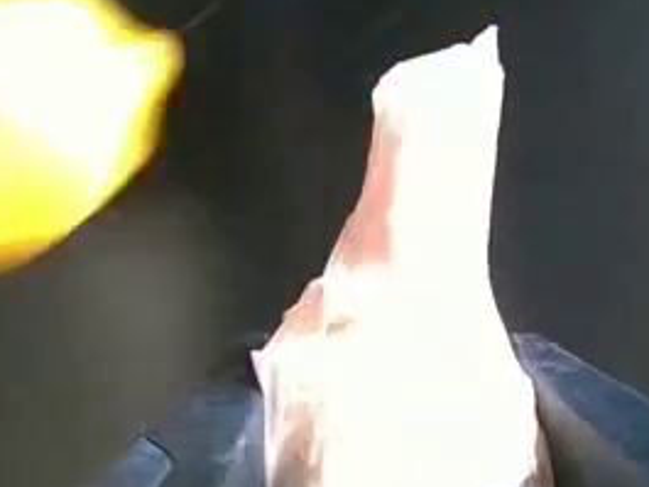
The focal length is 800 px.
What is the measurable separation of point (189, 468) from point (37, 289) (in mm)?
125

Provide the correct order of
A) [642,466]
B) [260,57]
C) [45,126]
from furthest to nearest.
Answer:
[260,57] → [45,126] → [642,466]

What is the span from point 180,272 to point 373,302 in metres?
0.107

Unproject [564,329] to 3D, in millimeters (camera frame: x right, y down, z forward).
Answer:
(63, 22, 206)

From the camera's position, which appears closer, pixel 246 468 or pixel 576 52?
pixel 246 468

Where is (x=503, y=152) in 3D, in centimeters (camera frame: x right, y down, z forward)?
(4.3, -2.2, 19.0)

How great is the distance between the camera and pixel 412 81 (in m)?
0.089

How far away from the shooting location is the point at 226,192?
18.1 cm

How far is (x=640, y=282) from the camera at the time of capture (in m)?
0.206

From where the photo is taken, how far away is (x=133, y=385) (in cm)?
19.1

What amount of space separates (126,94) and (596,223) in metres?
0.119

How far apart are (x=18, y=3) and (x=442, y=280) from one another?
100mm

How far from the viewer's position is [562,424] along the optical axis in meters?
0.082

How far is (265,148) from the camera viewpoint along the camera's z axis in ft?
0.590

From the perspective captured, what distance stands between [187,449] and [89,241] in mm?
117

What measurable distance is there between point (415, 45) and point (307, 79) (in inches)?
1.01

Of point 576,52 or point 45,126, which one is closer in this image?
point 45,126

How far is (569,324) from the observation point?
0.206 metres

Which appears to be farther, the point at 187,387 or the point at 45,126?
the point at 187,387

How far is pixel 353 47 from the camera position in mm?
177

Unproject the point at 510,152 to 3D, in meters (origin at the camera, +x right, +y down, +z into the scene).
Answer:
(0.045, -0.022, 0.190)

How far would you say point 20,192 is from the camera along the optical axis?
0.456 ft

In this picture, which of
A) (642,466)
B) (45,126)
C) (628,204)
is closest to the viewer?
(642,466)
